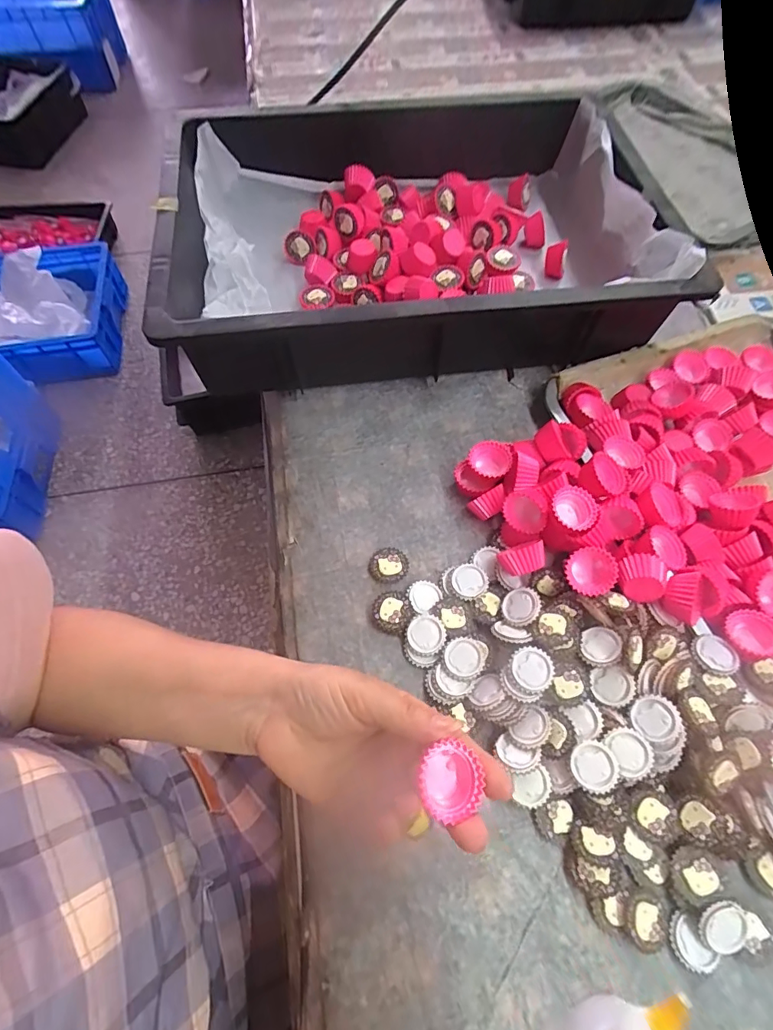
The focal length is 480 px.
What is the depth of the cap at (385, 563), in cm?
36.5
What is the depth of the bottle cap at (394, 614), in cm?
34.5
